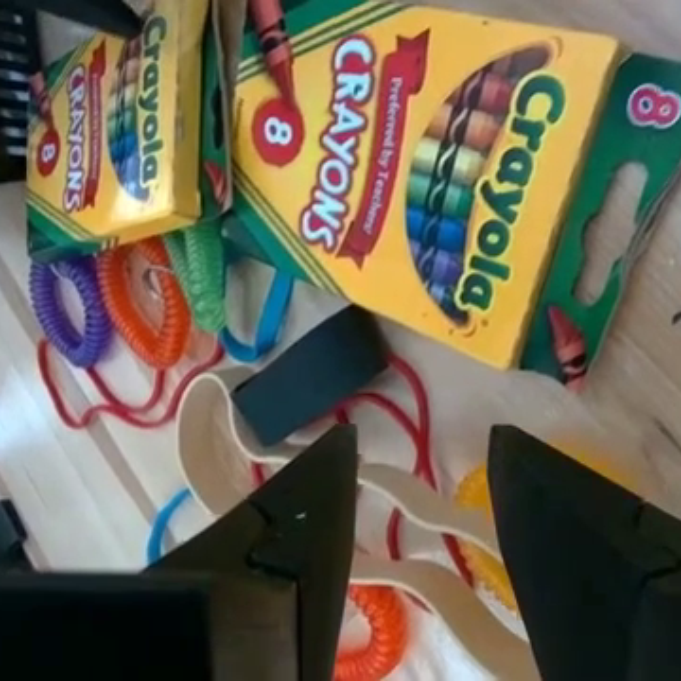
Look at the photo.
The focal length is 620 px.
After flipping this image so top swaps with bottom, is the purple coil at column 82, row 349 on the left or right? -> Left.
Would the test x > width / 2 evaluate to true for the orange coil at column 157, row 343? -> No.
